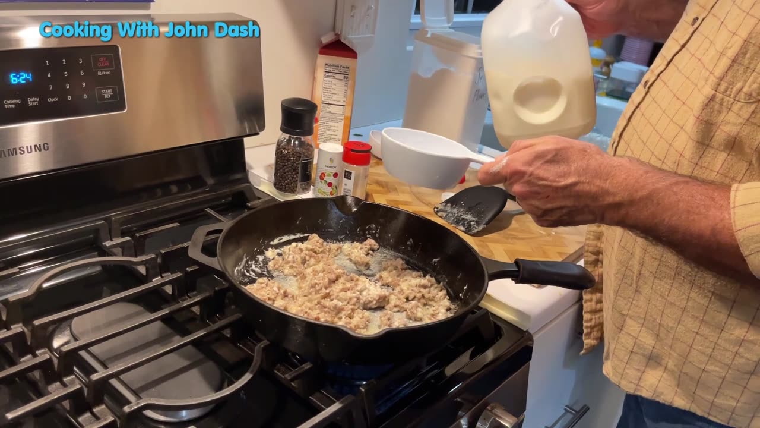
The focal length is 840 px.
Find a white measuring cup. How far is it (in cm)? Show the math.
Location: (426, 157)
Edges: (382, 149), (491, 161)
Size in pixels = sqrt((491 - 382)^2 + (161 - 149)^2) = 110 px
True size: about 14.9 cm
Distance from the camera = focal length * true size / size in pixels = 840 * 14.9 / 110 = 113.8 cm
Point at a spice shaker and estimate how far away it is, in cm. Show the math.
Location: (295, 147)
Edges: (291, 194), (299, 98)
Size in pixels = sqrt((299 - 291)^2 + (194 - 98)^2) = 96 px
True size: about 13.1 cm
Distance from the camera = focal length * true size / size in pixels = 840 * 13.1 / 96 = 114.6 cm
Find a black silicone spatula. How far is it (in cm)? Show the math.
Location: (474, 207)
Edges: (439, 216), (513, 195)
Size in pixels = sqrt((513 - 439)^2 + (216 - 195)^2) = 77 px
True size: about 10.8 cm
Distance from the camera = focal length * true size / size in pixels = 840 * 10.8 / 77 = 117.8 cm
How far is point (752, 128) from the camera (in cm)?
86.4
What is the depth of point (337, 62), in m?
1.284
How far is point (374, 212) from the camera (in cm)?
105.4
